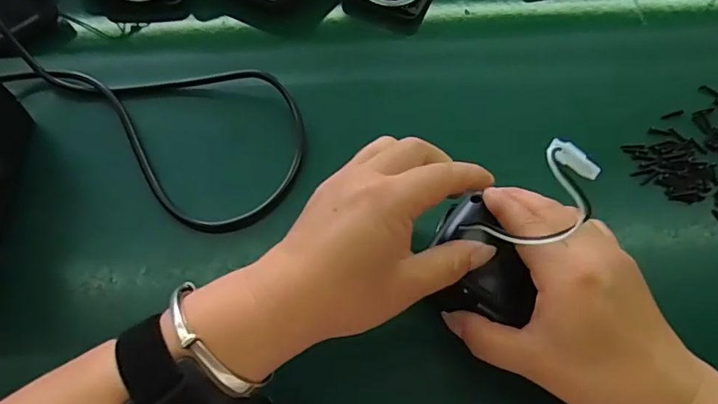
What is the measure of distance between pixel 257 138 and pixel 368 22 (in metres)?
0.145

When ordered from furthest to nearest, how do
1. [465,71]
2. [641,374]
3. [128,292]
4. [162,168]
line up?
1. [465,71]
2. [162,168]
3. [128,292]
4. [641,374]

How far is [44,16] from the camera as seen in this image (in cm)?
41.0

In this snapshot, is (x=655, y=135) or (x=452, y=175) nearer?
(x=452, y=175)

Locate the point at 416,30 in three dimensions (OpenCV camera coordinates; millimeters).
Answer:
(50, -148, 420)

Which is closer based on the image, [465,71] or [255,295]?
[255,295]

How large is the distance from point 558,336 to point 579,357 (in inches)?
0.52

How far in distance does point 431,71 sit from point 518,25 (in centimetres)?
9.1

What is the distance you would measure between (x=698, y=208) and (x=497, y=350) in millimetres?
200

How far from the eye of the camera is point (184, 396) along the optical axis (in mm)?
209

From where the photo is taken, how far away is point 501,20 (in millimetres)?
418

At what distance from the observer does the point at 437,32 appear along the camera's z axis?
16.47 inches

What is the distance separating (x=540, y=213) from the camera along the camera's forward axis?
270mm

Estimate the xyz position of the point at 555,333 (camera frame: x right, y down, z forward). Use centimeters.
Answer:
(9.5, 6.3, 23.2)

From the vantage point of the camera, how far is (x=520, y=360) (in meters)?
0.246

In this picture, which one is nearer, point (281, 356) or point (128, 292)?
point (281, 356)

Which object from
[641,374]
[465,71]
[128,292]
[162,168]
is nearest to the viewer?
[641,374]

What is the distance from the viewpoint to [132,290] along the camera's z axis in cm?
32.0

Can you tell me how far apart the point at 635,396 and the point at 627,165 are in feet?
0.611

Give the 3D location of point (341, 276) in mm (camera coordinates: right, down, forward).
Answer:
(-8, 34, 223)

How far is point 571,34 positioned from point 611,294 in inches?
10.55

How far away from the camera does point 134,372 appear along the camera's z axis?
0.210 metres

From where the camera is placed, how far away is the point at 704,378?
8.81 inches
